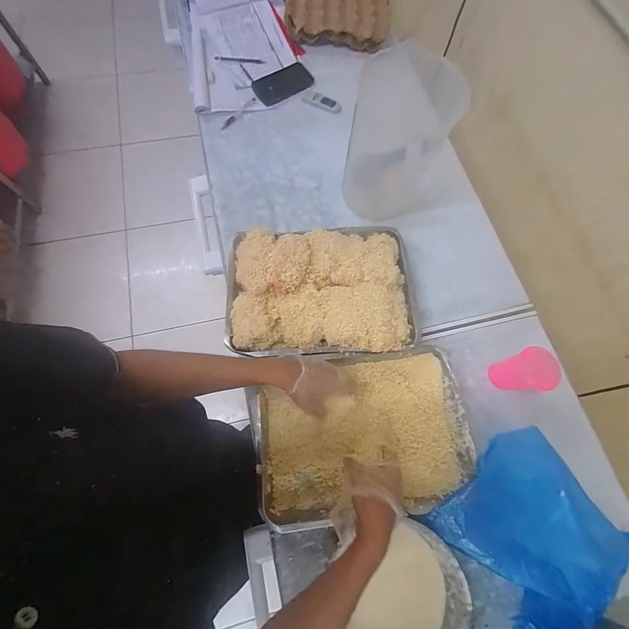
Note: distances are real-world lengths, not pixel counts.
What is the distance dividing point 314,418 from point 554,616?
18.92 inches

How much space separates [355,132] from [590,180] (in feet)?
1.905

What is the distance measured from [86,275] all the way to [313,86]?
165.3 cm

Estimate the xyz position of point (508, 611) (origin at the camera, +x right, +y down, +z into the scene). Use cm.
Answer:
(32.5, 49.9, 52.9)

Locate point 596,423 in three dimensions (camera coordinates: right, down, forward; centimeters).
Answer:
(74.3, 28.8, 83.4)

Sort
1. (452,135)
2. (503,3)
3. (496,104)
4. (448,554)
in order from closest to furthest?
1. (448,554)
2. (503,3)
3. (496,104)
4. (452,135)

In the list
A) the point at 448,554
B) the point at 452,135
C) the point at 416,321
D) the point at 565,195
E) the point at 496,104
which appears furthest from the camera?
the point at 452,135

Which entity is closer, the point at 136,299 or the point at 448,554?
the point at 448,554

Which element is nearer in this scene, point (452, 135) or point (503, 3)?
point (503, 3)

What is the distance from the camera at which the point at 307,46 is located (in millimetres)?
955

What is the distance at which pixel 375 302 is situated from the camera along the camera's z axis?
0.603 metres

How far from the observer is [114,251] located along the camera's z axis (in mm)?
1748

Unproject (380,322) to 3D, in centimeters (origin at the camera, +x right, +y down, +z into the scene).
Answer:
(12.6, 1.5, 59.5)

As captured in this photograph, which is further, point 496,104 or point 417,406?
point 496,104

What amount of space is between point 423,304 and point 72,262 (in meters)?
1.934

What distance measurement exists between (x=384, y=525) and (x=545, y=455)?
0.349 meters

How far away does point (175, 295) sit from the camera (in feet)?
5.528

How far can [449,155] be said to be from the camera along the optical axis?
2.635ft

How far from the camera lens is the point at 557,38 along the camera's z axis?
881mm

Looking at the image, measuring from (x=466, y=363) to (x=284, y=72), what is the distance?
0.936 meters

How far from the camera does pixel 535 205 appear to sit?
2.885ft

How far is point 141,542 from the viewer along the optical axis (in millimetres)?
408

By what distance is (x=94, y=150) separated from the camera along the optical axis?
1.925 meters
